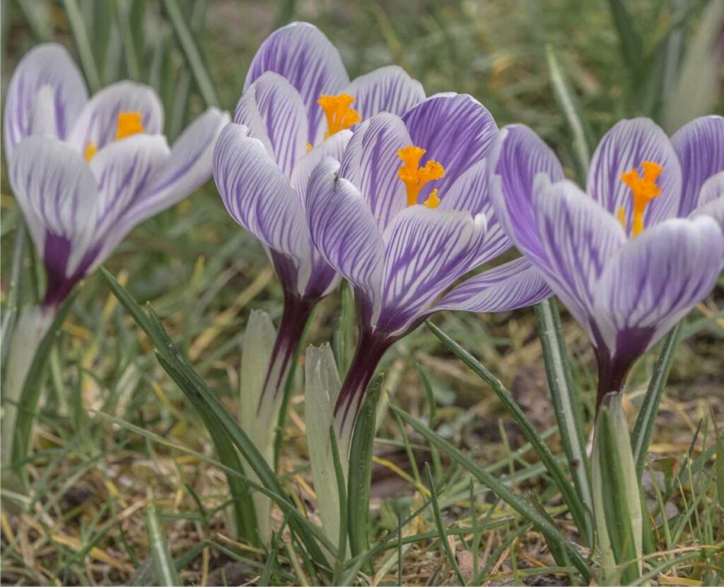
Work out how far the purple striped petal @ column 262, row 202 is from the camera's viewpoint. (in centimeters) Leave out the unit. 33.8
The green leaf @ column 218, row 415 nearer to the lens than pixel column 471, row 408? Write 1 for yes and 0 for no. 1
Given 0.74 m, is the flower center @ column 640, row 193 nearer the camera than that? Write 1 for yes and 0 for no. 1
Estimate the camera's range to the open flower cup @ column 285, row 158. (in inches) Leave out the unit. 14.3
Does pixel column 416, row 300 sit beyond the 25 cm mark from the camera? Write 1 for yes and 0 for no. 1
